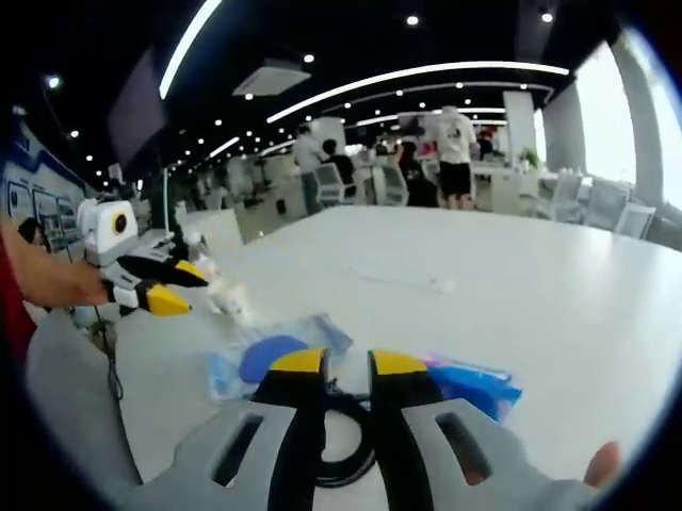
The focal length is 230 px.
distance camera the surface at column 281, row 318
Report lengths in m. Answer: 0.389 m
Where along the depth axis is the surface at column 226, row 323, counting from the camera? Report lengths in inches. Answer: 15.2 in
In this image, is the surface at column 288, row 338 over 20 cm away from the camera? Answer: yes
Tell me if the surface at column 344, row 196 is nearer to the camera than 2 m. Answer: no
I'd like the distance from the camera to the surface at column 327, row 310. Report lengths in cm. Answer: 39.7 cm
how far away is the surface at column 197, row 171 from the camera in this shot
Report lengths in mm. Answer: 4258 mm
